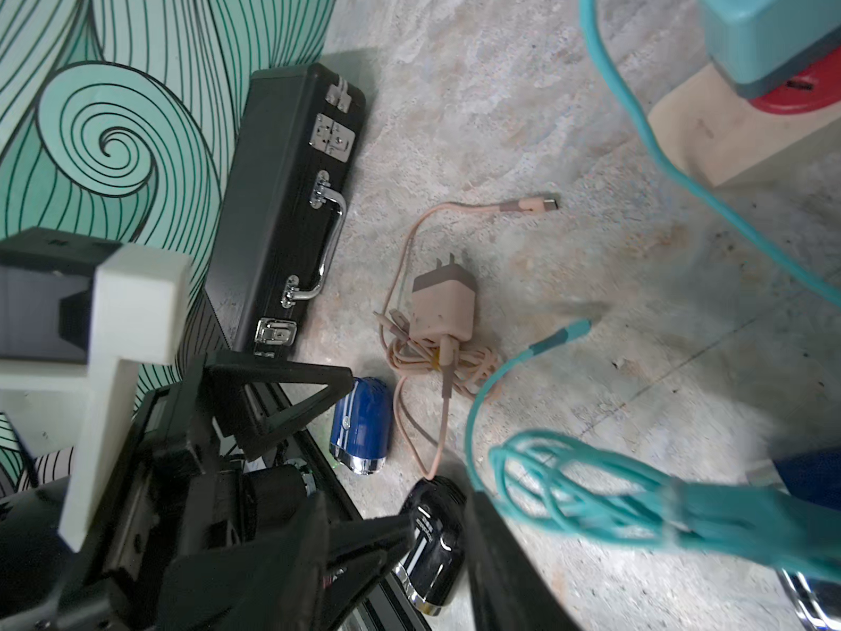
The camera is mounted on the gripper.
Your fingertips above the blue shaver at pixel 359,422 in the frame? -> No.
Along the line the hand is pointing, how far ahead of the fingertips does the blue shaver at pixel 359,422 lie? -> About 156 mm.
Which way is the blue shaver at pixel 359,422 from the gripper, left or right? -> Left.
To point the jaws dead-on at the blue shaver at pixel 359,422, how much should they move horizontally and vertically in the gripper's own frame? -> Left 27 mm, down 117 mm.
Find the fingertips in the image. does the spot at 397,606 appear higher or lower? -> Lower.
